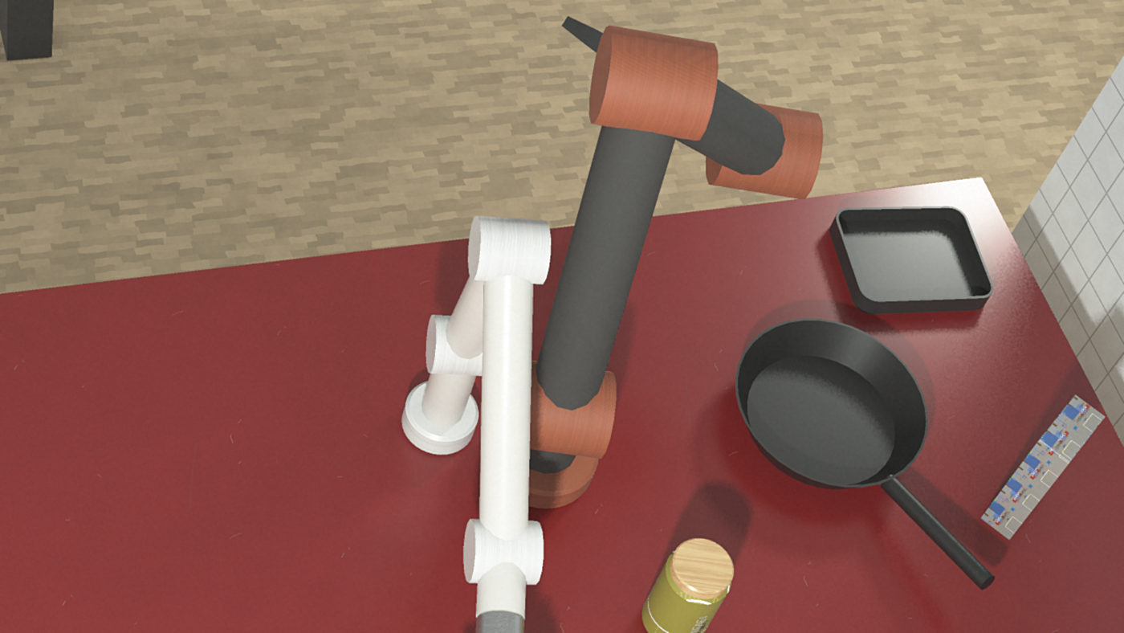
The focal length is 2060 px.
Work out how far the jar at [689, 588] is from the camera's viewpoint. Use m. around 2.16 m
Estimate the distance from the camera to the pan at [840, 417]. Use m. around 2.49 m
The point at [751, 45] and the point at [384, 309]: which is further from the camera? the point at [751, 45]
What depth would a depth sensor at the camera report for the point at [770, 593]? Use m. around 2.33 m
Identify the one closer to the camera: the point at [671, 561] or the tray at [910, 259]. the point at [671, 561]
How far does the camera sit from the box at [1042, 467]? Use m. around 2.34 m
How far is the point at [977, 284] from me, looking through this camera? Use m. around 2.67 m
